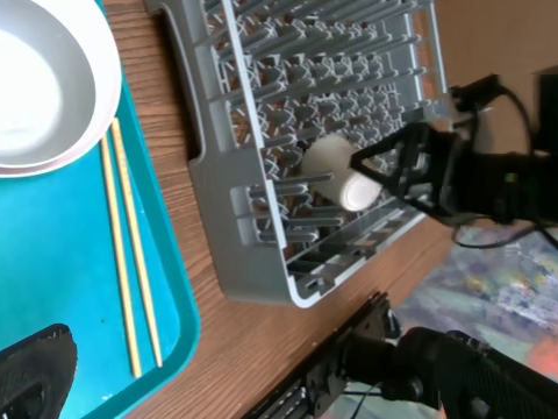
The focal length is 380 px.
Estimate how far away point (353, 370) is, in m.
0.521
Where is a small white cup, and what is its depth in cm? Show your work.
Location: (350, 190)
Edge pixels: (315, 143), (365, 207)
Size in pixels = sqrt((365 - 315)^2 + (207 - 143)^2) = 81 px
Physical size ≈ 10.0 cm
Depth = focal length * physical size / size in pixels = 380 * 10.0 / 81 = 46.9 cm
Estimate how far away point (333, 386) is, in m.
0.521
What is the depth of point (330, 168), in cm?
44.3
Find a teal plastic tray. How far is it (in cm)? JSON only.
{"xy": [1, 265], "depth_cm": 28.5}
